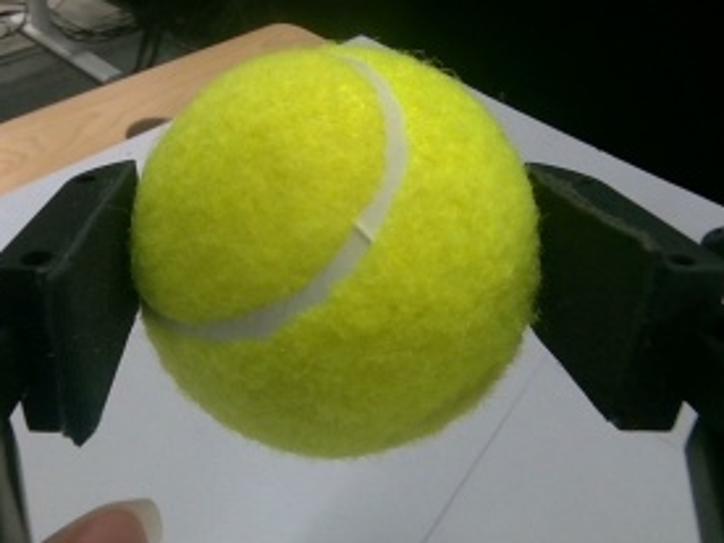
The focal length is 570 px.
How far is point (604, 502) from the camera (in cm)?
25.4
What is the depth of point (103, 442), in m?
0.24
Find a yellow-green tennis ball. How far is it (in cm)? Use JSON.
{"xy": [334, 216], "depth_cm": 7.9}
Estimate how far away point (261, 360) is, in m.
0.08
